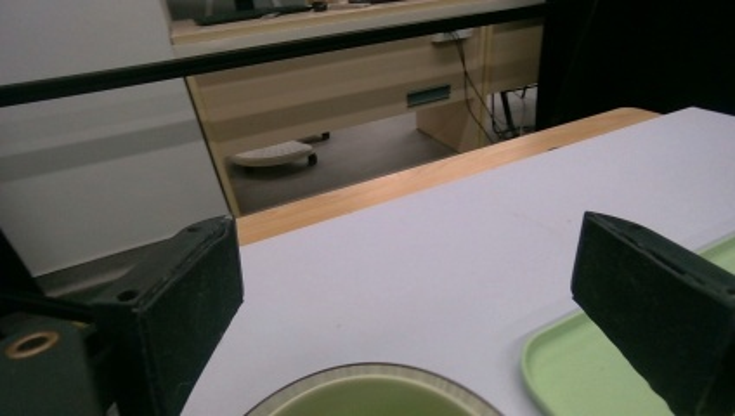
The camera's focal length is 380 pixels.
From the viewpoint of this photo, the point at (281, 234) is 40 centimeters away.
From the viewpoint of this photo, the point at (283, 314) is 31 centimeters away.
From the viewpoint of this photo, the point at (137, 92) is 111 centimeters away.
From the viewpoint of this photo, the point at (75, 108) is 106 centimeters away.
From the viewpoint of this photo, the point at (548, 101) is 142 centimeters away.
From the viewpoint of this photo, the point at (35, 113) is 103 centimeters away.
